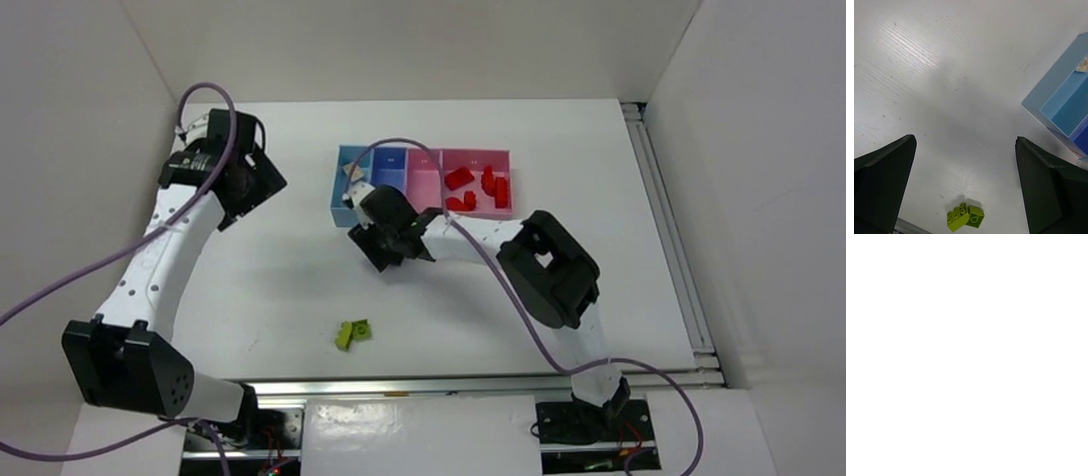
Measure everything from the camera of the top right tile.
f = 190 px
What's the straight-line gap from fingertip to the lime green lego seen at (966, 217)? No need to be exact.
0.27 meters

